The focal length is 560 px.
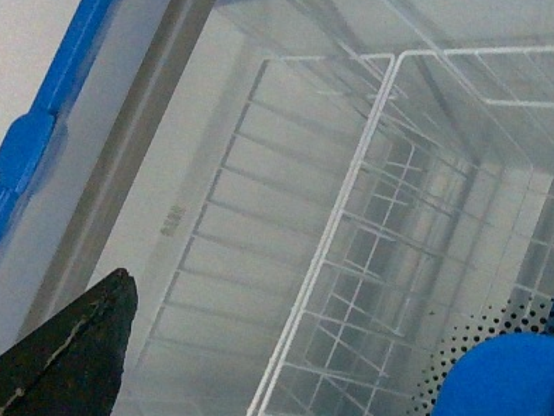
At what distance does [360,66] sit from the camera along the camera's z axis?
50.6 cm

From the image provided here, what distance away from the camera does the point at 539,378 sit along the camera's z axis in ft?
0.383

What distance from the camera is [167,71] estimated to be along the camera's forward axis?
12.36 inches

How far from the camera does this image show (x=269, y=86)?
0.640 meters

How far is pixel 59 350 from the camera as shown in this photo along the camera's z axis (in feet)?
0.259

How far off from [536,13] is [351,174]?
17.5 cm

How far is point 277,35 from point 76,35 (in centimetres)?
19.8

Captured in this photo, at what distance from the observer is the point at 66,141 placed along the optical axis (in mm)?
465

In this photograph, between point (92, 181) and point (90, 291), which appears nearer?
point (90, 291)

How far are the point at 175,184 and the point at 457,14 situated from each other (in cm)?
36.4

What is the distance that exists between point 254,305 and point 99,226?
0.395 metres

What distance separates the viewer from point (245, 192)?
654 mm

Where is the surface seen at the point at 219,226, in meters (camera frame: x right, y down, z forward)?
(-0.065, 0.020, 0.645)

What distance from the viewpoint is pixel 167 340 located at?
636 mm

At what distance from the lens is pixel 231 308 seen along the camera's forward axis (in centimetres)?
67.0

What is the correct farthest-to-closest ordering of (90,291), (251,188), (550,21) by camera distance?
(251,188) → (550,21) → (90,291)

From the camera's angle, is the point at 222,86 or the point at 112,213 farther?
the point at 222,86

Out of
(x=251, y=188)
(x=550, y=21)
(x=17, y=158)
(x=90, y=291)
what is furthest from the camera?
(x=251, y=188)

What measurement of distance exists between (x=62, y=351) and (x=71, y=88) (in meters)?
0.502

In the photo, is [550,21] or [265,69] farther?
[265,69]

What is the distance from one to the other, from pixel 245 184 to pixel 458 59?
0.325 metres

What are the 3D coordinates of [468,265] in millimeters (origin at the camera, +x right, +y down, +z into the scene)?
(200, 60, 579)

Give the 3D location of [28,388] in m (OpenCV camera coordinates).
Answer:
(-0.031, 0.022, 0.072)
